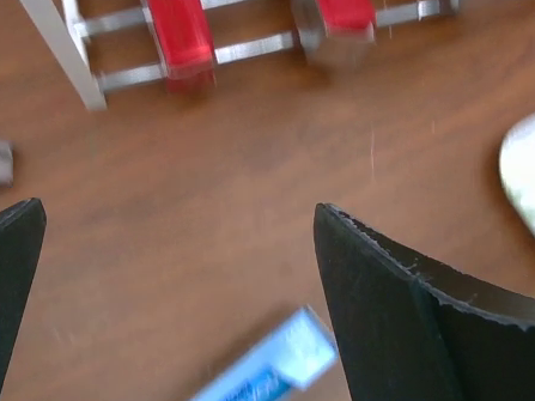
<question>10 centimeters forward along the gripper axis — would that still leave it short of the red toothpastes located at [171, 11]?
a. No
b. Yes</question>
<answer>b. Yes</answer>
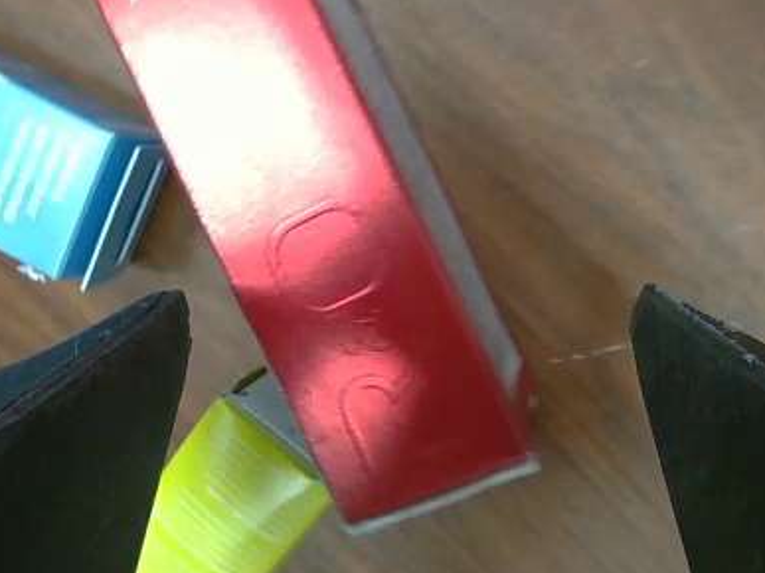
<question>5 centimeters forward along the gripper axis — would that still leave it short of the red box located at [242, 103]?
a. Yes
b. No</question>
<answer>b. No</answer>
